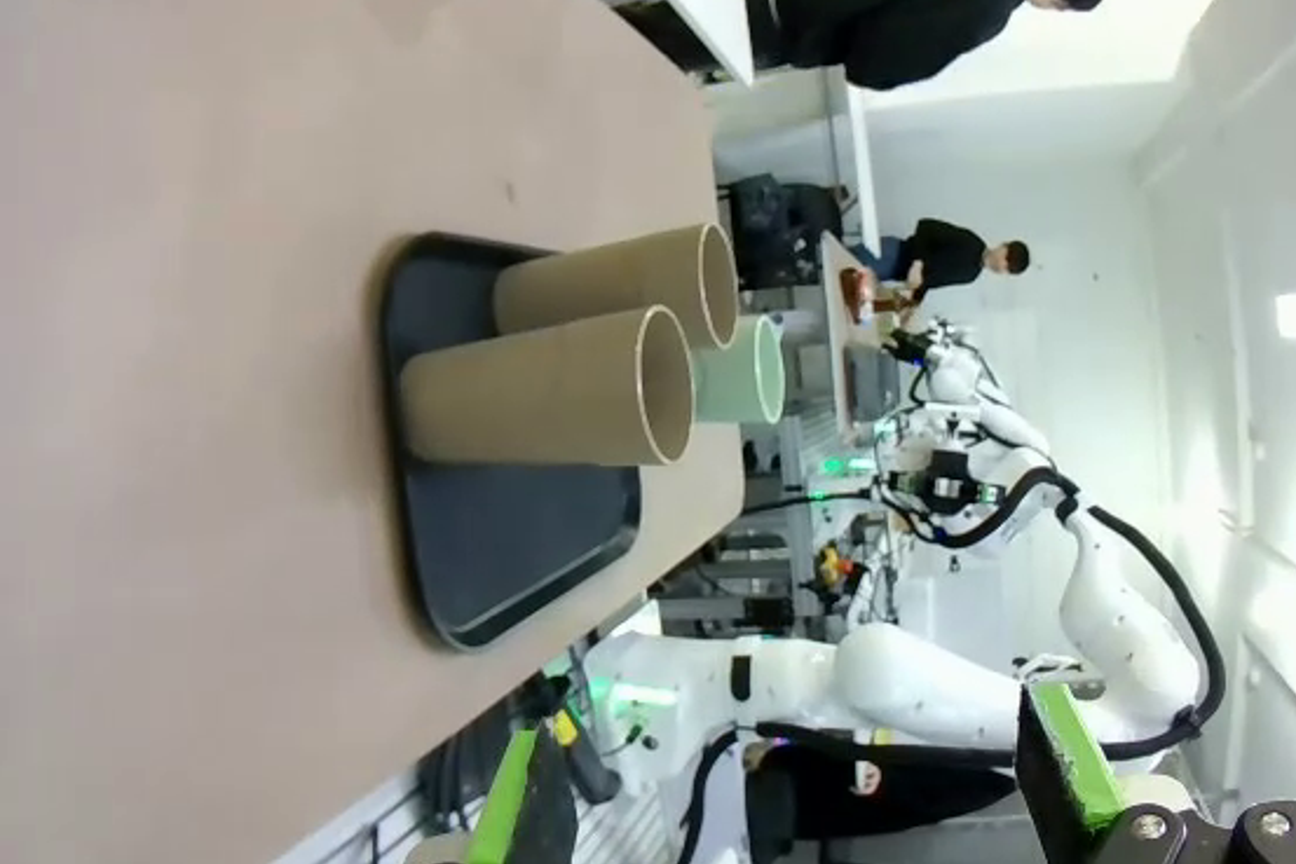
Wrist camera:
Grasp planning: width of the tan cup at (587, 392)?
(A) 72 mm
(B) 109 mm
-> (A)
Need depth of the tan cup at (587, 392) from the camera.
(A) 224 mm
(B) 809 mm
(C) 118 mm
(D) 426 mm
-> (D)
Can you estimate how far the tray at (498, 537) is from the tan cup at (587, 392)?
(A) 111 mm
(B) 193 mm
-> (B)
